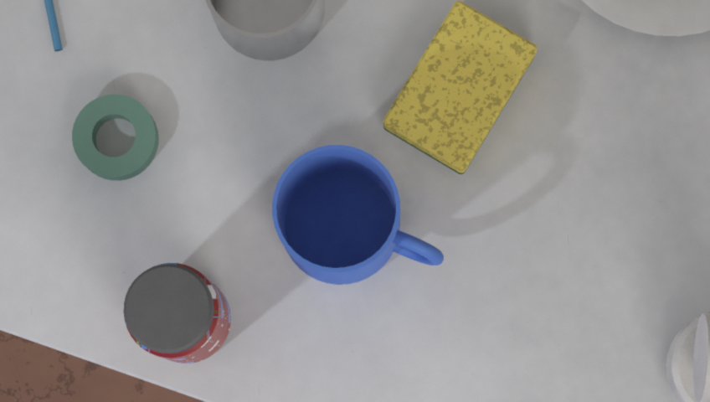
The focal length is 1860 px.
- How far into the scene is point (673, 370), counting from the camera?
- 132 cm
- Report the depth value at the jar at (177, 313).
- 124 cm
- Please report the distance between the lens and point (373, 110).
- 138 cm
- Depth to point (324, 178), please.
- 137 cm
